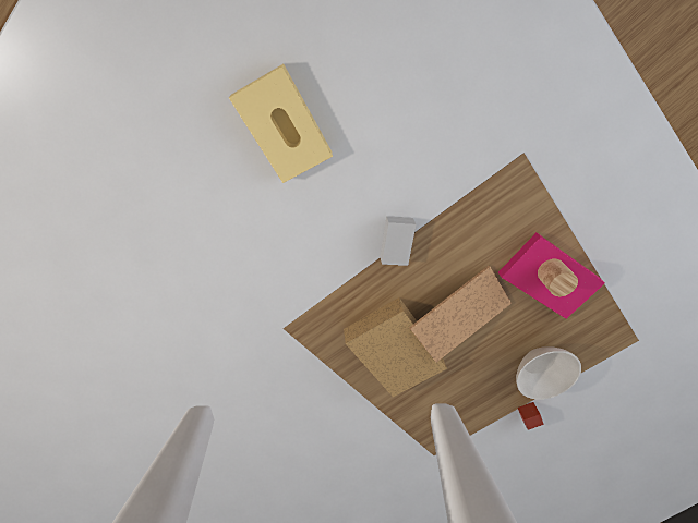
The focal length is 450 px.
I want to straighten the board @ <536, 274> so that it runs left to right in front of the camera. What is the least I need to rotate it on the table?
35 deg
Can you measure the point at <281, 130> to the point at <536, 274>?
318 mm
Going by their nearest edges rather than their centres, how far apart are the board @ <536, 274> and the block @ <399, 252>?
112 mm
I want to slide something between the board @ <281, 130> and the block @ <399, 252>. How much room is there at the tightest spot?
89 mm
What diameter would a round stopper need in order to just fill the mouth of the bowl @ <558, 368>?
77 mm
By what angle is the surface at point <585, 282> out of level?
0 deg
